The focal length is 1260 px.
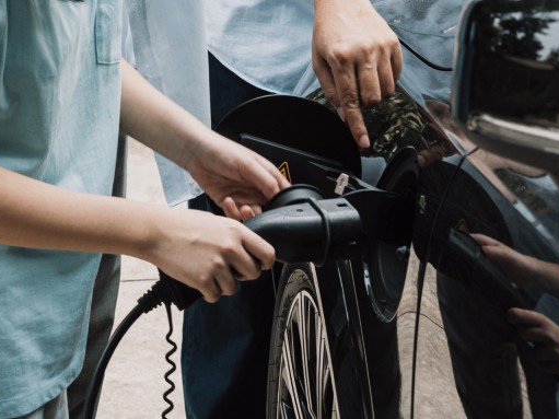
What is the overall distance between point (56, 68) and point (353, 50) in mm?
471

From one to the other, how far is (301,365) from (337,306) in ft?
0.75

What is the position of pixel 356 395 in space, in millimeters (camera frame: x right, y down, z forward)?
(89, 218, 1480)

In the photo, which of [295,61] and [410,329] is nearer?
[410,329]

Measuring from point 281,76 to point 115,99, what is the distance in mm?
597

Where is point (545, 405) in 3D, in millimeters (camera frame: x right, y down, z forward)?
(205, 151, 981)

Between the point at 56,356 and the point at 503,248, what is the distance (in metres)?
0.55

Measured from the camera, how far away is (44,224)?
119cm

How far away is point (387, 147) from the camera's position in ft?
5.11

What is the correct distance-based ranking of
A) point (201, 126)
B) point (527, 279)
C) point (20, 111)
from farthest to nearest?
point (201, 126) > point (20, 111) > point (527, 279)

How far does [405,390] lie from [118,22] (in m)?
0.51

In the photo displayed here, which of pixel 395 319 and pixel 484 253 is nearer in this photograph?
pixel 484 253

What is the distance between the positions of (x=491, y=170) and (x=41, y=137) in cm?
44

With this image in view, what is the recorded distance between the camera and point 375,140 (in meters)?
1.60

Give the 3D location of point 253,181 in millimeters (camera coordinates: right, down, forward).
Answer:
(-31, -34, 1490)

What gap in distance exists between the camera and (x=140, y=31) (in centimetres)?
205

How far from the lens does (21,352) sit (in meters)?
1.33

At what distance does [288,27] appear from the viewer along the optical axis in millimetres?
1954

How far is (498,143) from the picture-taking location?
0.91 m

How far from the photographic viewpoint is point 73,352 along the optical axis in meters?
1.44

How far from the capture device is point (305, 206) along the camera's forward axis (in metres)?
1.36

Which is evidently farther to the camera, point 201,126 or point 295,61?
point 295,61

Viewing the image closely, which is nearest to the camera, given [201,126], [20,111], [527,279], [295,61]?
[527,279]
